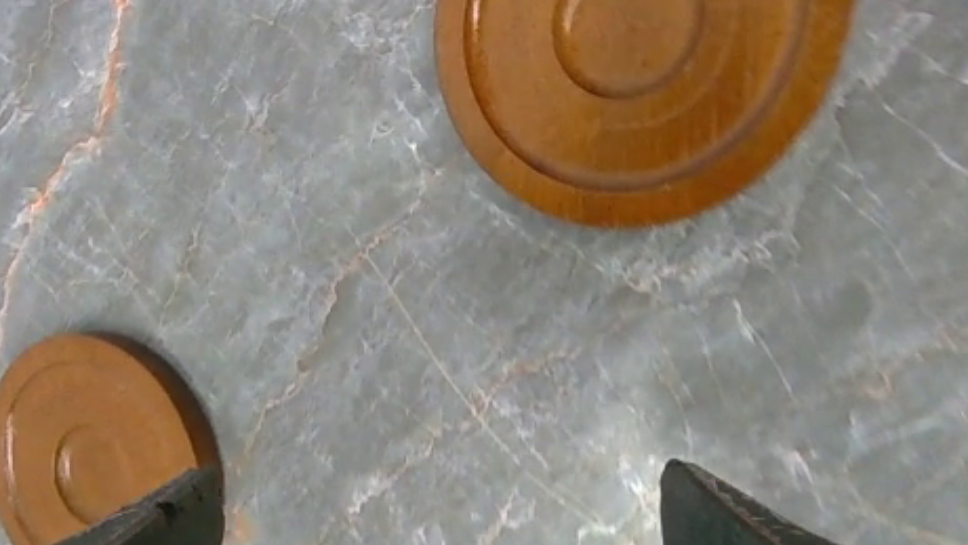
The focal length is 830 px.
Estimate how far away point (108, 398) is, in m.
0.30
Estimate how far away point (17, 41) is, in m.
0.31
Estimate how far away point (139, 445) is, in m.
0.30
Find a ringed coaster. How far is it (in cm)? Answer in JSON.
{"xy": [640, 30], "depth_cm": 21.8}
